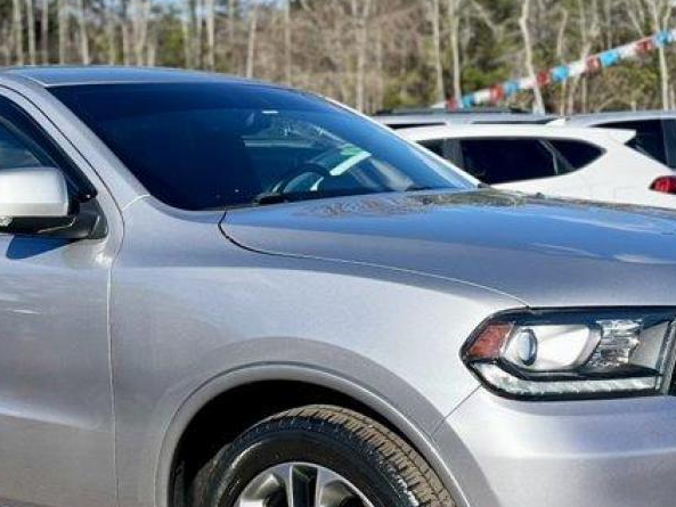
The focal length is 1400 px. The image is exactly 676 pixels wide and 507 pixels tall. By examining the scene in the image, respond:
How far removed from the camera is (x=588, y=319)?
10.6 feet

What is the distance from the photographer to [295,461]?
347 centimetres

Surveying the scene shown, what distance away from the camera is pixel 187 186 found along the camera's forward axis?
4.12 m

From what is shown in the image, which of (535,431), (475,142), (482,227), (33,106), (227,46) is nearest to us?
(535,431)

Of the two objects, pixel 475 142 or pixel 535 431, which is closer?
pixel 535 431

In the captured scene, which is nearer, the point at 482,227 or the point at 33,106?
the point at 482,227

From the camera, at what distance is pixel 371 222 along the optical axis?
377 centimetres

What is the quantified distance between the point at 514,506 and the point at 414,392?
1.12 ft

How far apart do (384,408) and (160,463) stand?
77 cm

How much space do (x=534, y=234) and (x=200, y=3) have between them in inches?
2568

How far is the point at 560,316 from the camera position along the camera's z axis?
322 cm

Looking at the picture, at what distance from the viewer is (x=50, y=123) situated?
4294 mm

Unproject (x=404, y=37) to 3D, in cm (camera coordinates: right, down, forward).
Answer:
(224, -737, 4753)

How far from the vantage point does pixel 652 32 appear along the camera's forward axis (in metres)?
64.3

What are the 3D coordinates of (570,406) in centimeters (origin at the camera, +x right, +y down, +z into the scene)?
(52, 34, 318)

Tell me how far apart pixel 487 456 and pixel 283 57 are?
49354 mm

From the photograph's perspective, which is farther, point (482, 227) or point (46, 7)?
point (46, 7)

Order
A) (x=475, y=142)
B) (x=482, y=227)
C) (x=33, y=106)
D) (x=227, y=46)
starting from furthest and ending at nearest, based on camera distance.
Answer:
(x=227, y=46) → (x=475, y=142) → (x=33, y=106) → (x=482, y=227)

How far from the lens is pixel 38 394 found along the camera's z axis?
4.02 metres

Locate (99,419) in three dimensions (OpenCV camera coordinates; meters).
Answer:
(-0.66, 0.46, 3.87)

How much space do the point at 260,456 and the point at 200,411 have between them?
247 millimetres

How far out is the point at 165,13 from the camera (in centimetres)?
6891

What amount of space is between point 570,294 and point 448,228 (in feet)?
1.73
